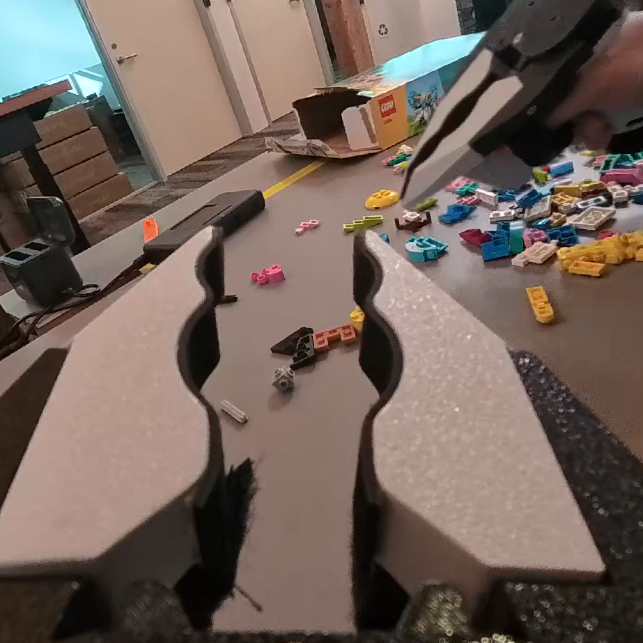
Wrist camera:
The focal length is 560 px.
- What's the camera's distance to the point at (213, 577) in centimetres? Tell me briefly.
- The point at (213, 577) sits about 21.2 cm away.
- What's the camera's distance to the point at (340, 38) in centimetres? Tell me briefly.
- The point at (340, 38) sits about 366.4 cm away.
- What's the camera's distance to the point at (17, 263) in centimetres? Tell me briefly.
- The point at (17, 263) sits about 49.6 cm away.
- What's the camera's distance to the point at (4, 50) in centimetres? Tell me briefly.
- The point at (4, 50) sits about 339.9 cm away.
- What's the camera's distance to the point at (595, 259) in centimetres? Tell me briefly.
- The point at (595, 259) sits about 31.3 cm away.
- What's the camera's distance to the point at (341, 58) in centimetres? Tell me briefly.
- The point at (341, 58) sits about 374.1 cm away.
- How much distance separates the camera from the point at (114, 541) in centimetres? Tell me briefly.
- It's 6.5 cm away.
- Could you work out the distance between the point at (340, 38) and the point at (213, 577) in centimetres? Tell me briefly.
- About 398.8 cm.
